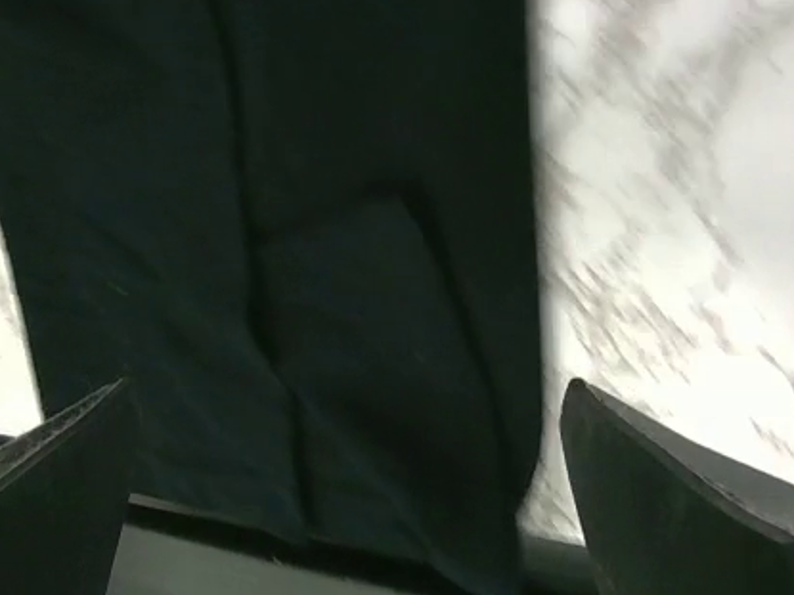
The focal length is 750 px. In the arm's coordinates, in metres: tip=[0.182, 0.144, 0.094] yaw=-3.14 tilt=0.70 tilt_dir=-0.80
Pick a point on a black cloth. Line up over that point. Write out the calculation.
Black cloth: at (240, 54)
Spot straight below the gripper: (486, 282)
Gap right in the picture ≈ -0.079 m
Gap up in the picture ≈ 0.058 m
Picture right, in the arm's axes = (cos(yaw), sin(yaw)) = (cos(-3.14), sin(-3.14)) = (-1.000, -0.002)
Picture up, in the arm's axes = (-sin(yaw), cos(yaw)) = (0.002, -1.000)
Move = gap right · picture right + gap up · picture up = -0.079 · (-1.000, -0.002) + 0.058 · (0.002, -1.000) = (0.079, -0.058) m
New position = tip + move = (0.182, 0.144) + (0.079, -0.058) = (0.261, 0.086) m
Distance to move = √(0.079² + (-0.058)²) = 0.098 m
Lined up before the move (within 0.02 m)? 0.098 ≥ 0.02, so no
